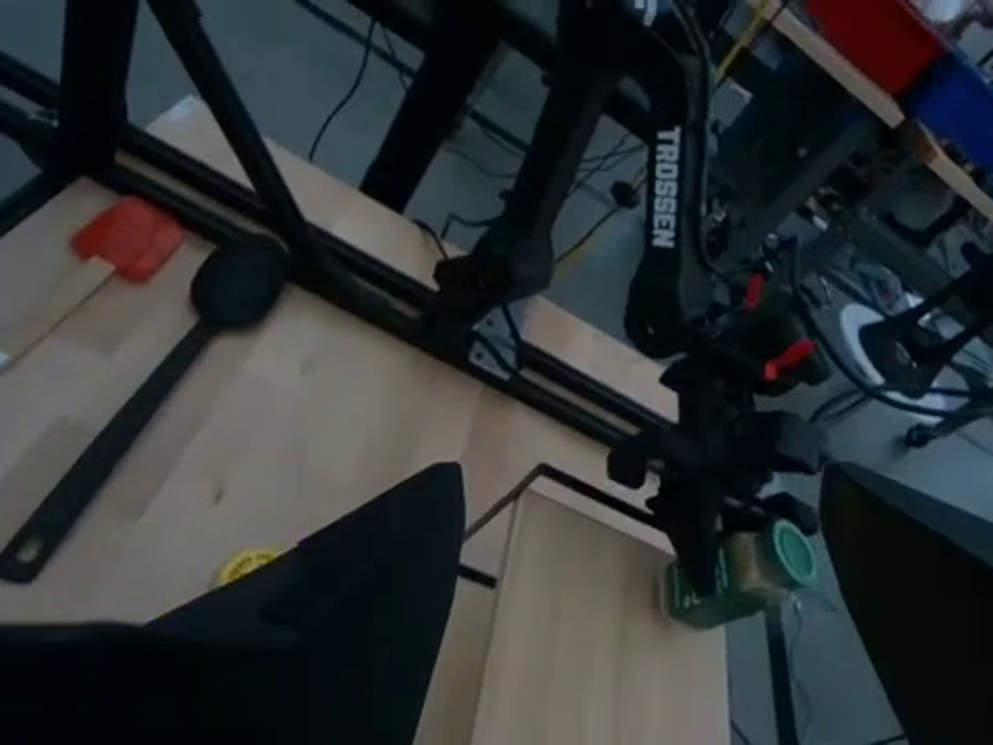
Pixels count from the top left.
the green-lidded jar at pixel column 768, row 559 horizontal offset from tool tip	Right 11 cm.
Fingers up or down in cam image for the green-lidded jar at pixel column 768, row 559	Down.
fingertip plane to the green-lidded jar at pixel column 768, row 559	27 cm.
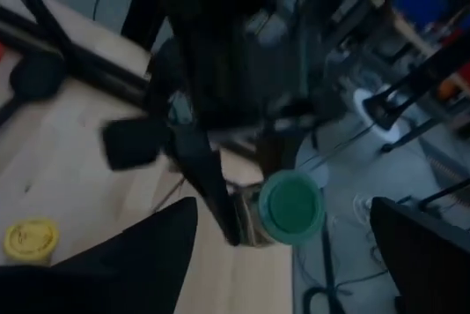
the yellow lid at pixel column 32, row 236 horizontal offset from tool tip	Left 26 cm.
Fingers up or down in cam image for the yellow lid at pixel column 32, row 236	Down.
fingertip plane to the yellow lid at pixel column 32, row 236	16 cm.
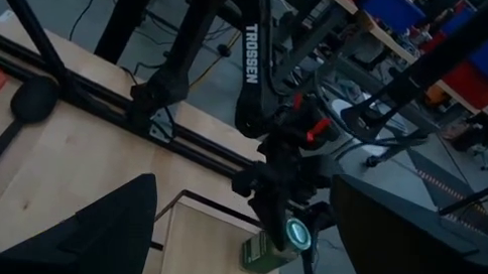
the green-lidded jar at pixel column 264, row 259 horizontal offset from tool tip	Right 6 cm.
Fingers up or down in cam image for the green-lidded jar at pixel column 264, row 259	Down.
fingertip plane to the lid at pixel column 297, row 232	27 cm.
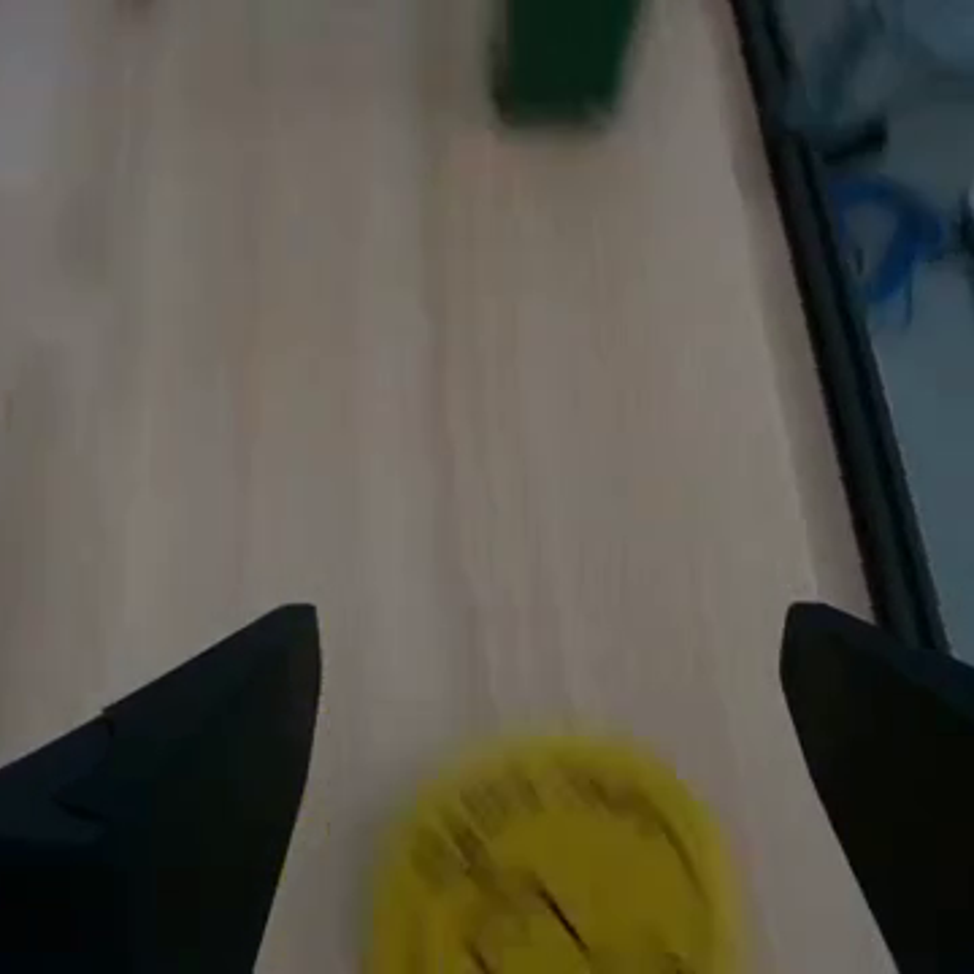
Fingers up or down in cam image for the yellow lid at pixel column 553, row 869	Down.
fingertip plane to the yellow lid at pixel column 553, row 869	5 cm.
